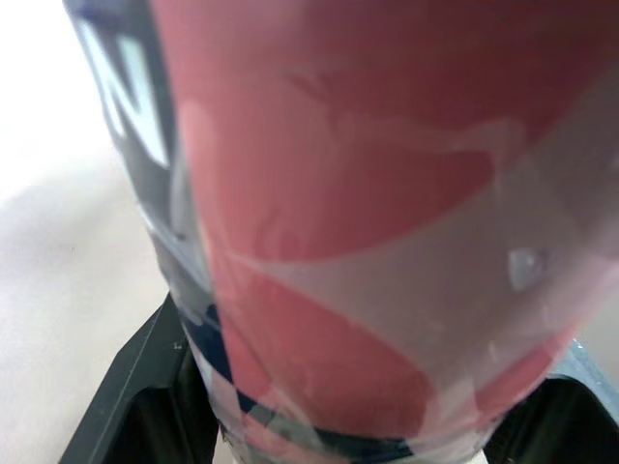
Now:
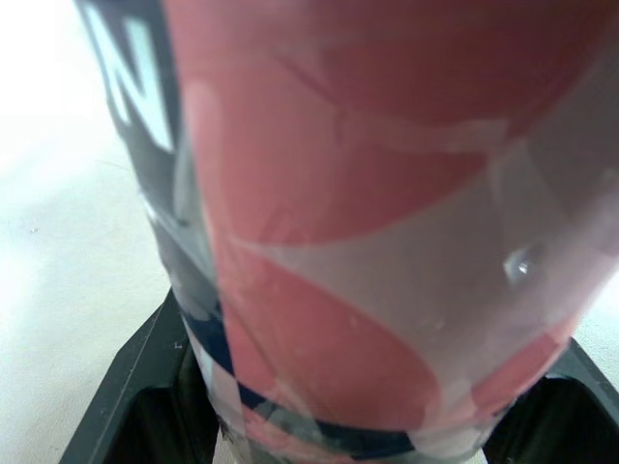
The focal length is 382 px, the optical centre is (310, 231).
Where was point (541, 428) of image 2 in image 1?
on the gripper
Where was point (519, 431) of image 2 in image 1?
on the gripper
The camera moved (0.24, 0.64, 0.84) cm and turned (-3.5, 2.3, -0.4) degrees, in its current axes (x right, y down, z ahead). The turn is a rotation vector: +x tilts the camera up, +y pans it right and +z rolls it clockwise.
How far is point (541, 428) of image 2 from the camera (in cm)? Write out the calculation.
Match in image 1: it moves with the camera, so can't triangulate
Estimated depth ~ 6.5 cm
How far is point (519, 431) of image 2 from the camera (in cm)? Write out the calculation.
Match in image 1: it moves with the camera, so can't triangulate
Estimated depth ~ 6.7 cm
